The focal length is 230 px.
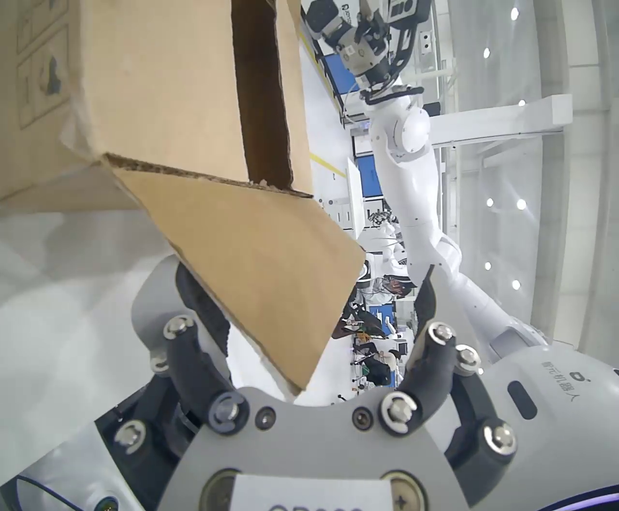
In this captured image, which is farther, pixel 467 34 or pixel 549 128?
pixel 467 34

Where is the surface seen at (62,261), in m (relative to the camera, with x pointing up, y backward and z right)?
(-0.005, -0.188, -0.221)

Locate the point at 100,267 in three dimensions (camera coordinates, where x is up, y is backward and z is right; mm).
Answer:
(-11, -217, -212)

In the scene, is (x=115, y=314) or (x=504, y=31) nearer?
(x=115, y=314)

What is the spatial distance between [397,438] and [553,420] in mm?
393

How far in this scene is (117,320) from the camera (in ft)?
0.754

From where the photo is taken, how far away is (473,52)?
6048mm

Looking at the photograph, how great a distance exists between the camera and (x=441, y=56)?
6.290 meters

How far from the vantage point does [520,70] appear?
557.5cm

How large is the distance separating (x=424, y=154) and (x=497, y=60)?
9.008 meters

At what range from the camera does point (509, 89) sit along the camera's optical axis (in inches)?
231.45

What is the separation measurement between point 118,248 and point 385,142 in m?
0.426

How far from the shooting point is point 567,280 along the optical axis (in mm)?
4946

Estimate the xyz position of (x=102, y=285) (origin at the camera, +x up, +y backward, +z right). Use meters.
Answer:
(-0.030, -0.218, -0.211)

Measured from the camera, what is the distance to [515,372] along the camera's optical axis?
35.4 centimetres

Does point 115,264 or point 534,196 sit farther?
point 534,196

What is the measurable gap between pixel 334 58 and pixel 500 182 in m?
6.400

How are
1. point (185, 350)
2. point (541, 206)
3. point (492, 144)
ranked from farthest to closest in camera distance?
1. point (492, 144)
2. point (541, 206)
3. point (185, 350)

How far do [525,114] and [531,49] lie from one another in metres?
1.922

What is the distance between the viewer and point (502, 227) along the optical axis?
681.4 centimetres

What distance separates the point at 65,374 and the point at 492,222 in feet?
29.970

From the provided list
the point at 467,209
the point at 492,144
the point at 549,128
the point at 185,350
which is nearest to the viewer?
the point at 185,350

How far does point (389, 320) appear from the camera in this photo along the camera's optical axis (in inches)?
240.62
